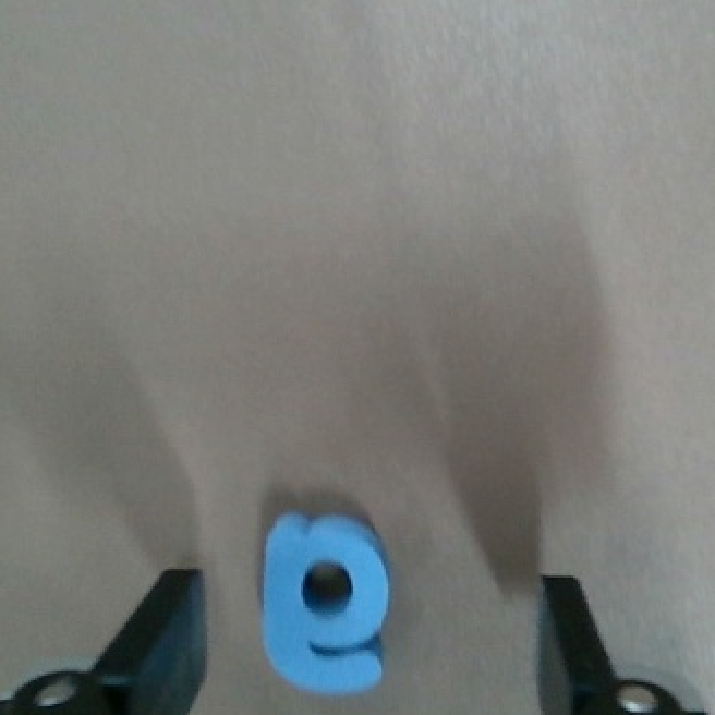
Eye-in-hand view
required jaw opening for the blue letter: 2.4 centimetres.
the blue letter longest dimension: 3.4 centimetres.
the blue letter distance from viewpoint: 16.6 centimetres.
